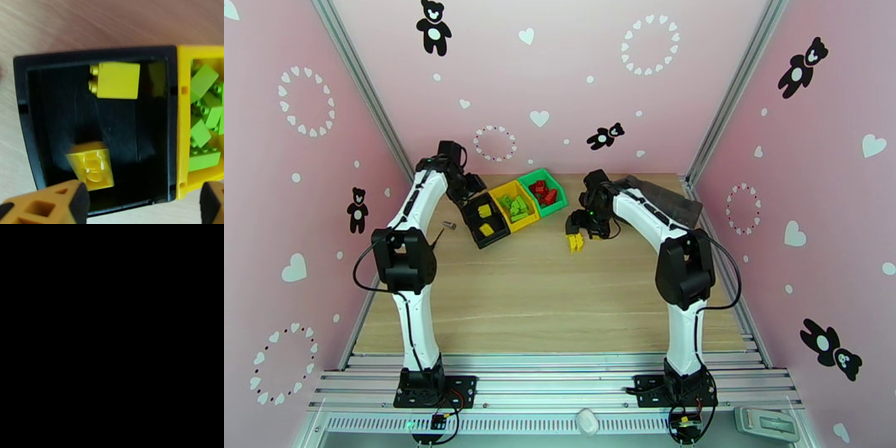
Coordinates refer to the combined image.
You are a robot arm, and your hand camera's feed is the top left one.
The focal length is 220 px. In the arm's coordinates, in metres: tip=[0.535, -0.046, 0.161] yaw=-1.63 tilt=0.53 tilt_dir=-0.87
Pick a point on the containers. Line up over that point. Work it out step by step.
Containers: at (182, 130)
Spot straight below the gripper: (87, 114)
Gap right in the image ≈ 0.062 m
Gap up in the image ≈ 0.000 m
Image right, in the arm's axes = (cos(yaw), sin(yaw)) = (cos(-1.63), sin(-1.63)) = (-0.059, -0.998)
Image up, in the arm's axes = (-sin(yaw), cos(yaw)) = (0.998, -0.059)
Move = gap right * image right + gap up * image up = 0.062 * (-0.059, -0.998) + 0.000 * (0.998, -0.059) = (-0.004, -0.062) m
Target = tip + move = (0.535, -0.046) + (-0.004, -0.062) = (0.531, -0.108) m
Distance to move = sqrt((-0.004)^2 + (-0.062)^2) = 0.062 m
Lined up to begin with (within 0.02 m)? 0.062 >= 0.02, so no
